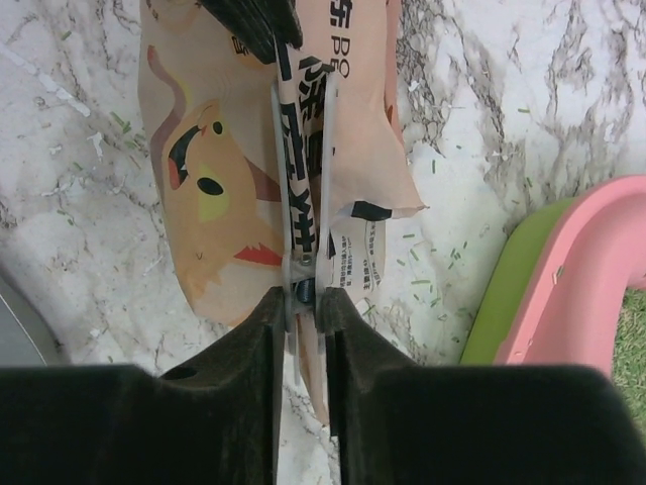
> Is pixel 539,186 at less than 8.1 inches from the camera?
no
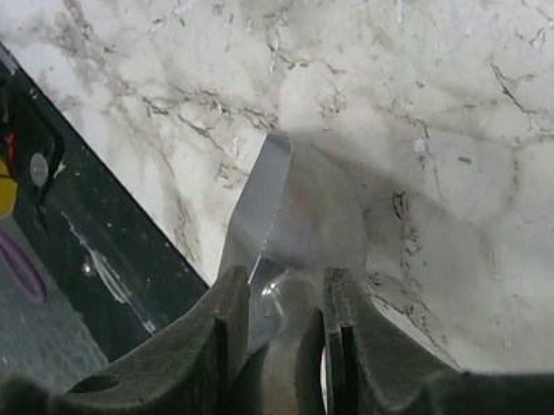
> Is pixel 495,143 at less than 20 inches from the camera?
yes
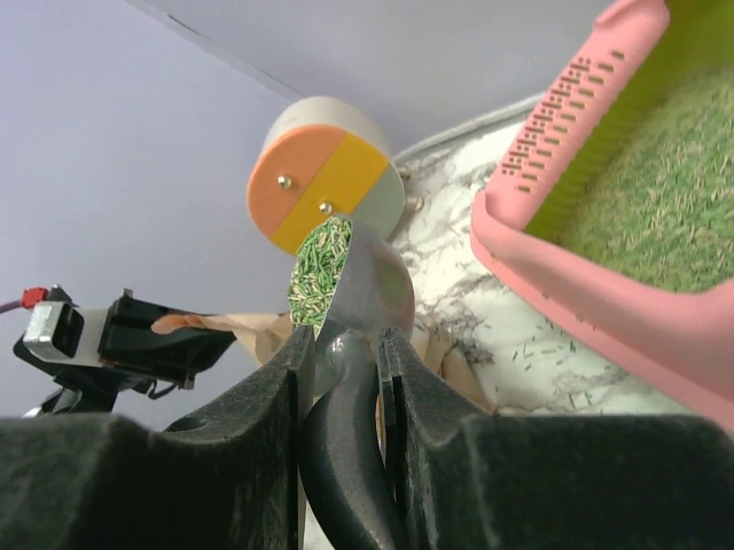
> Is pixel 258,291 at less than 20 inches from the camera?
no
